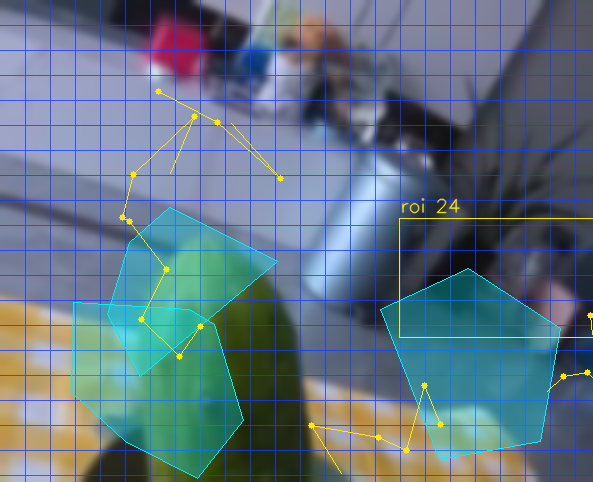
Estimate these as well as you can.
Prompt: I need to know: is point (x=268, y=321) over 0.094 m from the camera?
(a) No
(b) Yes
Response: b

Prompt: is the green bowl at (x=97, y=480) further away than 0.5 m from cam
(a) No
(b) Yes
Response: a

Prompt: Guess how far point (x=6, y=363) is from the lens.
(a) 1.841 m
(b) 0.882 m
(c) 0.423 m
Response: c

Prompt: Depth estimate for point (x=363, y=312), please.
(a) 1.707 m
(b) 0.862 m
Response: a

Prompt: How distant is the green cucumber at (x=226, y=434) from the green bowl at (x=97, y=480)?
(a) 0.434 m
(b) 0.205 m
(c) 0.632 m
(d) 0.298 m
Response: b

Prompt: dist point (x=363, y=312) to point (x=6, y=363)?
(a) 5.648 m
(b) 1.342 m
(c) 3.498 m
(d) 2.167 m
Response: b

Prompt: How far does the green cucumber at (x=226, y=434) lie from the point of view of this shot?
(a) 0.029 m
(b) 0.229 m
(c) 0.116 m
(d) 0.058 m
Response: c

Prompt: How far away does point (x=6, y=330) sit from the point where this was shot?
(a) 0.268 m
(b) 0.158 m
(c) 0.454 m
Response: c

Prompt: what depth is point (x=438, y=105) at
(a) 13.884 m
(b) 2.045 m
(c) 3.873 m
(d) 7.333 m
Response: b

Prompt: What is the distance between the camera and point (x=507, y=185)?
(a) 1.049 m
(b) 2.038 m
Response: b

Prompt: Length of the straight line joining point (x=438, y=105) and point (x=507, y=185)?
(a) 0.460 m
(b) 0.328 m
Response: b

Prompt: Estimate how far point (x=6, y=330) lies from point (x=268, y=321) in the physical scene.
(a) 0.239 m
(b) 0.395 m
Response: b

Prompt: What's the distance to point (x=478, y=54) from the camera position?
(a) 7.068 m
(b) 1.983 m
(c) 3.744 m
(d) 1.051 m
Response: b

